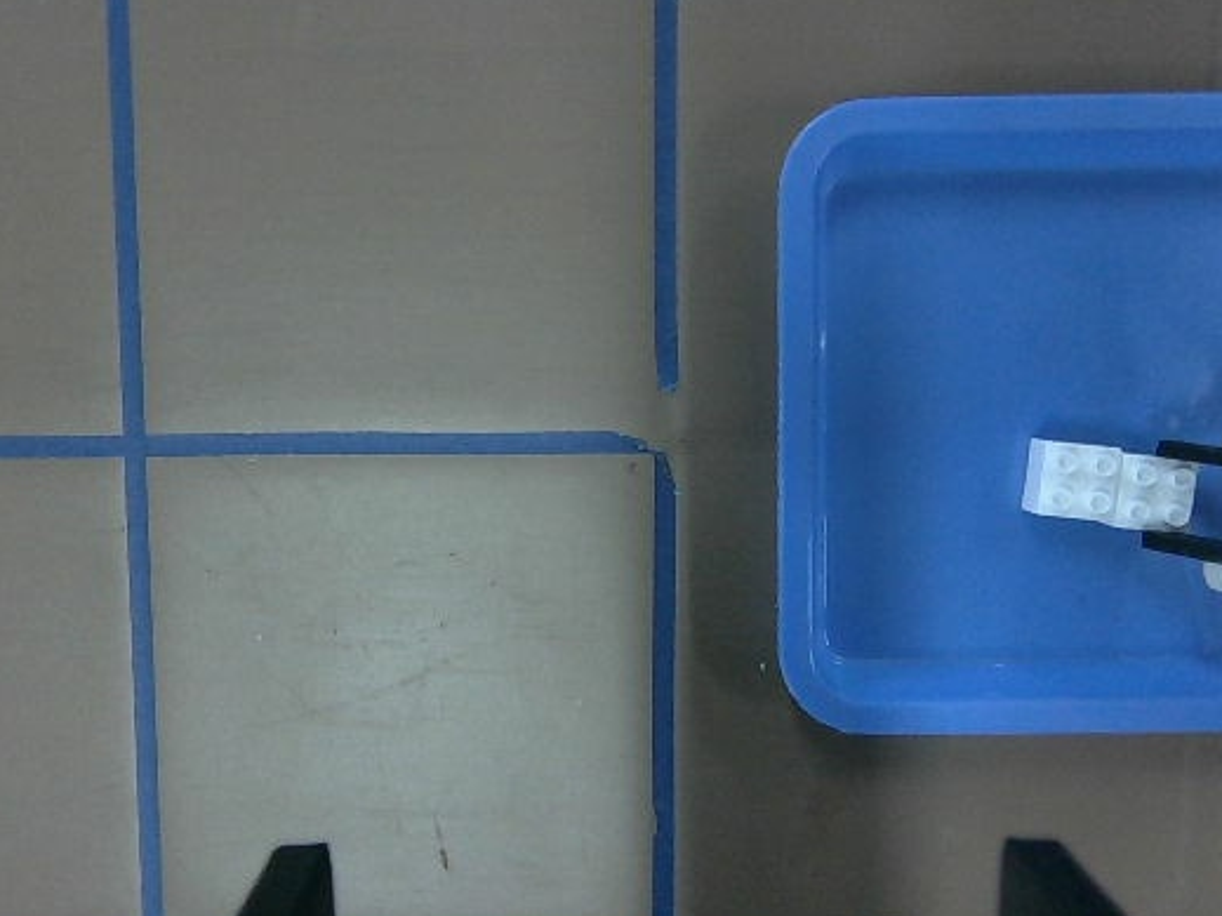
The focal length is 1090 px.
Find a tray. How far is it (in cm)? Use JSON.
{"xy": [806, 363], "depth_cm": 45.5}
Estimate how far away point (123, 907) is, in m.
0.52
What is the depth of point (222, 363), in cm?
49.4
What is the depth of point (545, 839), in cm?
50.9
